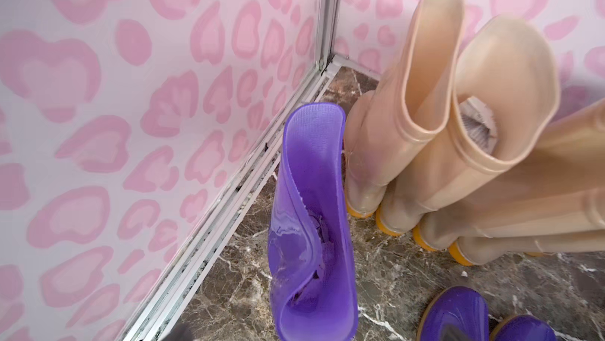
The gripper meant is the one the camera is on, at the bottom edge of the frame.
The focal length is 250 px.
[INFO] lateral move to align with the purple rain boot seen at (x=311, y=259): 2 mm left.
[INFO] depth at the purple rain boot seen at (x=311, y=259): 150 mm.
